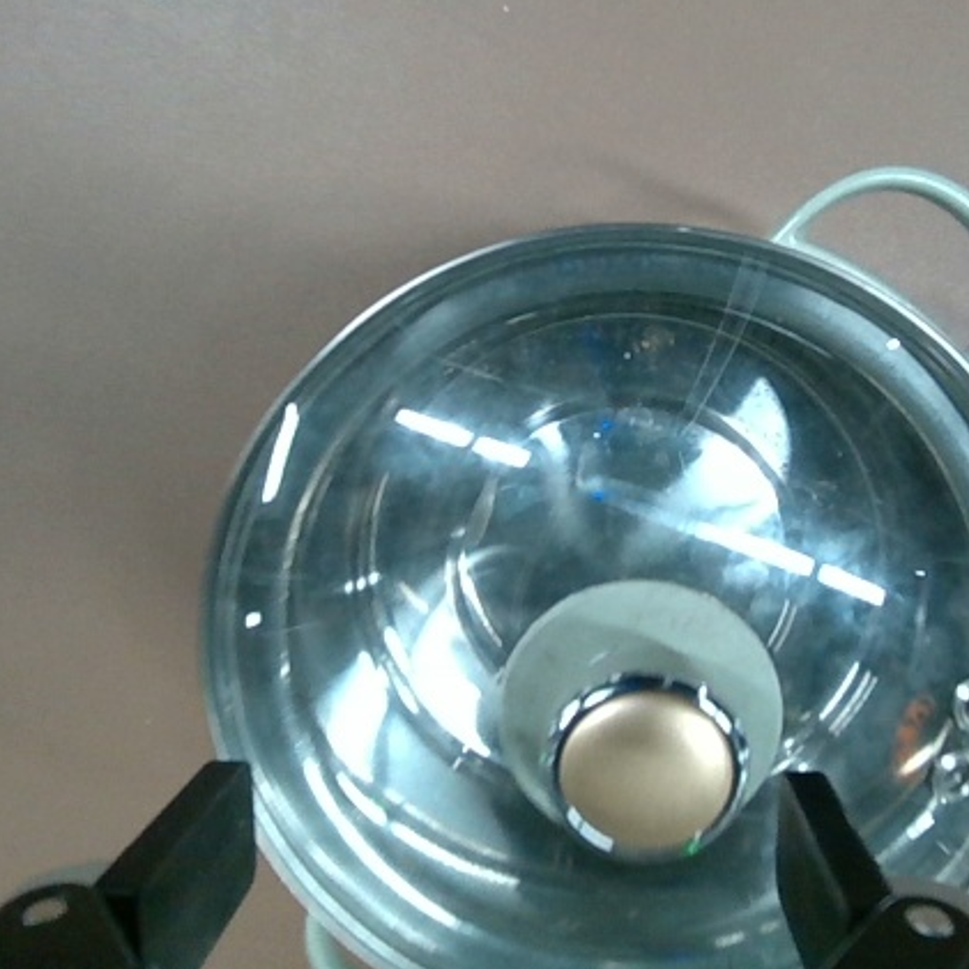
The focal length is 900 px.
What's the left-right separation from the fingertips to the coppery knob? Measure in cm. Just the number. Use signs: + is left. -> -2.6
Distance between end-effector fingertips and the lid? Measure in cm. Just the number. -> 17.8
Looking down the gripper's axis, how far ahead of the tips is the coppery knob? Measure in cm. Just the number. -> 2.3
